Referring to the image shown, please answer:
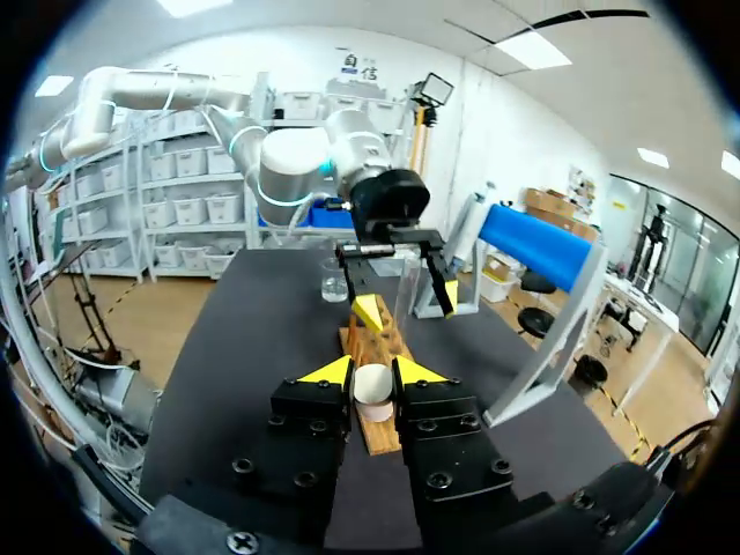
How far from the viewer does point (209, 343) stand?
349 millimetres

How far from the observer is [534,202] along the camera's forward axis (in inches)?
105.21

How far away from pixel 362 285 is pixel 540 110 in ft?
13.141

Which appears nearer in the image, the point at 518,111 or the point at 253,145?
the point at 253,145

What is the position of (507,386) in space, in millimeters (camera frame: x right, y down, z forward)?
(226, 200, 340)

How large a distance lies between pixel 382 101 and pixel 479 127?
1.469m

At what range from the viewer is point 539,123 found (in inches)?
96.53

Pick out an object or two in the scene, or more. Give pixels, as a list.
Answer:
- rack [374,337]
- white stopper [374,387]
- glass beaker [334,282]

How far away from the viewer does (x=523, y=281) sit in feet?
4.448

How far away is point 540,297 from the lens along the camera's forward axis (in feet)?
6.961

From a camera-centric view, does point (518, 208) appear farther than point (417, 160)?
Yes

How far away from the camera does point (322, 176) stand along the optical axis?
1.255 ft

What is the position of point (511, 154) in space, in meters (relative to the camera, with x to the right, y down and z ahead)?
(1.797, -1.528, 2.582)

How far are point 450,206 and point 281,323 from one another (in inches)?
102.24

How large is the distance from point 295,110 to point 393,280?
62.62 inches

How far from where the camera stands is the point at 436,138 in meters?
2.303

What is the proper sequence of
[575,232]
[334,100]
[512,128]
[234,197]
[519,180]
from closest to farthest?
[334,100], [234,197], [575,232], [512,128], [519,180]

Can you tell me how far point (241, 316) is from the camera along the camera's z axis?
0.441m
